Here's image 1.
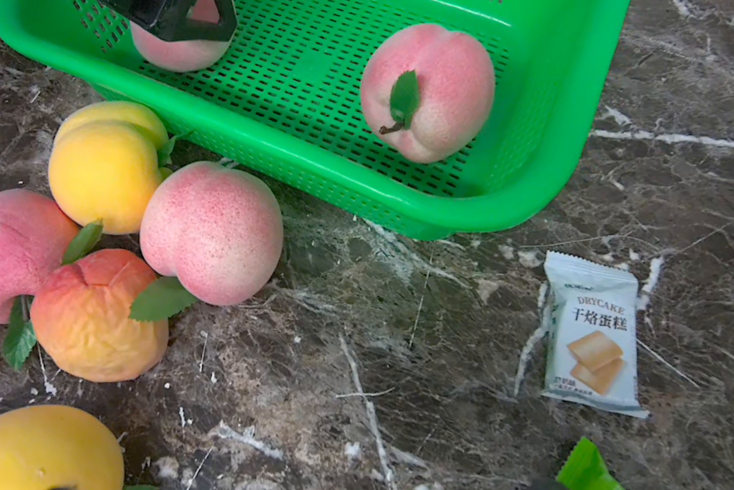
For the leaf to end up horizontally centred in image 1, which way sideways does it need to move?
Right.

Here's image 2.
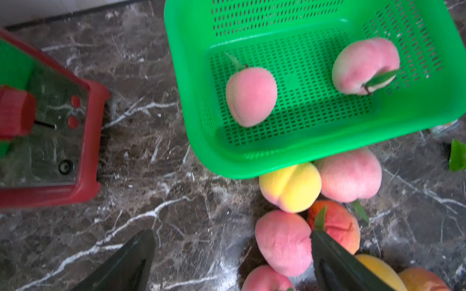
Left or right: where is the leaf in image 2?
Right.

